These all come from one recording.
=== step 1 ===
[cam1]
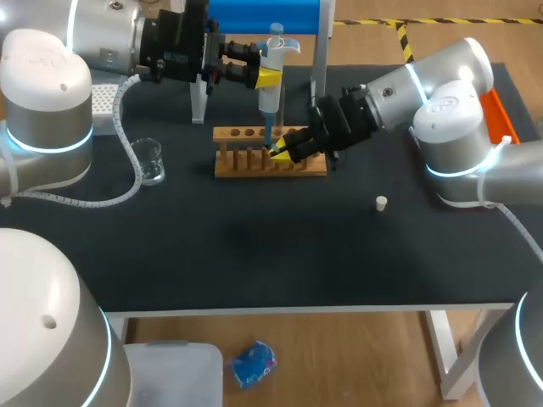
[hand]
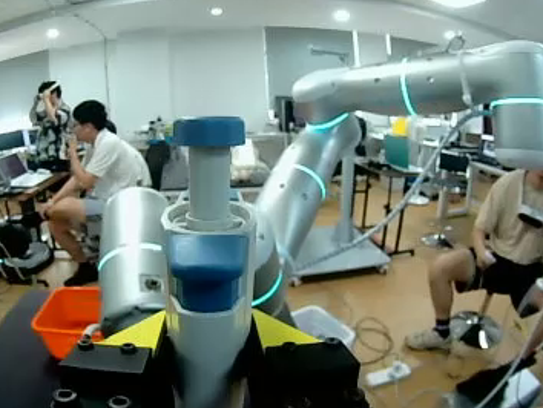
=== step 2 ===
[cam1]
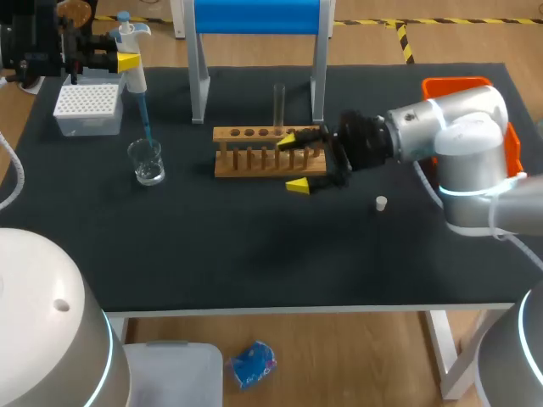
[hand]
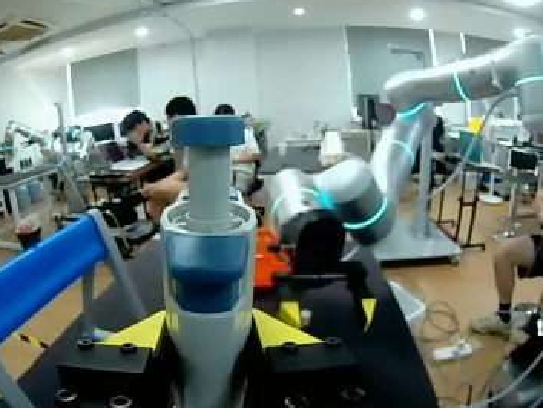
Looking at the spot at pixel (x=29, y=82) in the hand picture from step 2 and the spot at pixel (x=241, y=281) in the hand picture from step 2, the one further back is the spot at pixel (x=29, y=82) in the hand picture from step 2.
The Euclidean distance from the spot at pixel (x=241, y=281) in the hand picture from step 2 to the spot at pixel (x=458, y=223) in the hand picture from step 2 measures 2.82 m.
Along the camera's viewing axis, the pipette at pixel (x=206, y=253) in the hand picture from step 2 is 0.08 m out.
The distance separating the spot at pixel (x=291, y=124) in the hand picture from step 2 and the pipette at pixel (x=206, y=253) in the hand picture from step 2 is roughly 5.48 m.
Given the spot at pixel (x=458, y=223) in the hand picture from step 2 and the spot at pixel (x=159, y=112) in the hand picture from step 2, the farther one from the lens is the spot at pixel (x=159, y=112) in the hand picture from step 2.
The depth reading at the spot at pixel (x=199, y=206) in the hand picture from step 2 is 0.08 m.
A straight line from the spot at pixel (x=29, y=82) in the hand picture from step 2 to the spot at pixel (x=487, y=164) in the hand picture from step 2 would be 6.57 m long.
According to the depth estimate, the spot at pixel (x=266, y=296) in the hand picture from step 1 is 0.39 m from the camera.
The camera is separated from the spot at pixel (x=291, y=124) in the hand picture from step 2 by 5.38 m.
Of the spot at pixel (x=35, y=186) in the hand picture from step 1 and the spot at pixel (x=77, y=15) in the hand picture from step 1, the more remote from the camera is the spot at pixel (x=77, y=15) in the hand picture from step 1.
